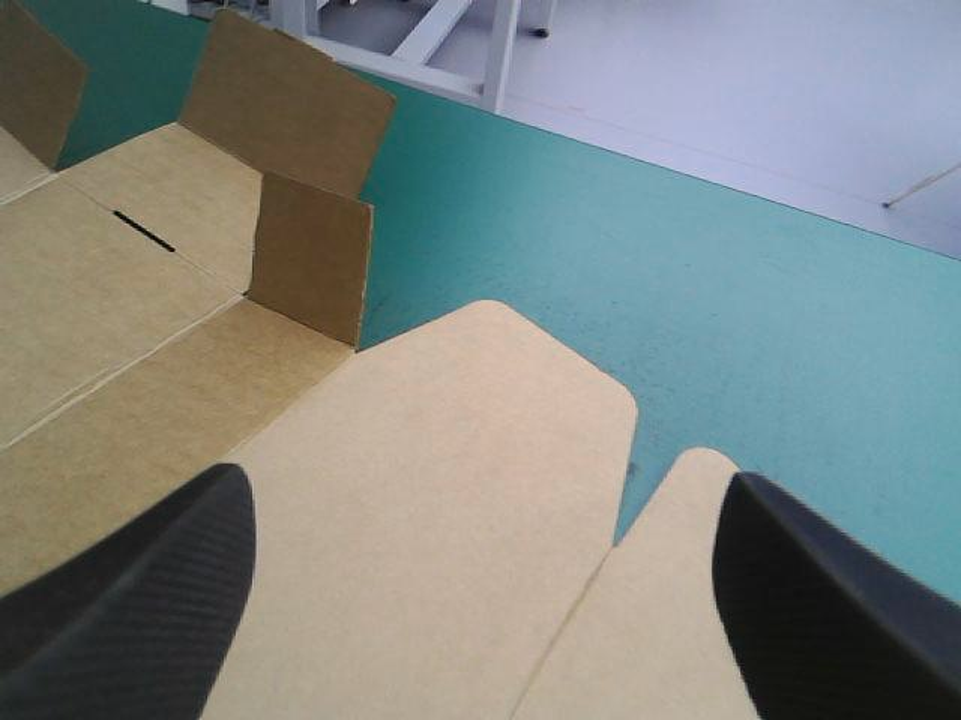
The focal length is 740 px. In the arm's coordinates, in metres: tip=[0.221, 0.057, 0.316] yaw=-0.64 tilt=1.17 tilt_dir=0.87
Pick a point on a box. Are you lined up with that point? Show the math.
Box: at (419, 495)
Where the gripper would land if lowered vertically: below the image
Gap right in the image ~ 0.004 m
Gap up in the image ~ 0.154 m
Image right, in the arm's axes = (cos(yaw), sin(yaw)) = (cos(-0.64), sin(-0.64)) = (0.802, -0.597)
Image up, in the arm's axes = (-sin(yaw), cos(yaw)) = (0.597, 0.802)
Move = gap right * image right + gap up * image up = 0.004 * (0.802, -0.597) + 0.154 * (0.597, 0.802) = (0.095, 0.121) m
Target = tip + move = (0.221, 0.057) + (0.095, 0.121) = (0.316, 0.178) m
Distance to move = sqrt(0.095**2 + 0.121**2) = 0.154 m
Lined up (within 0.02 m)? 0.154 >= 0.02, so no
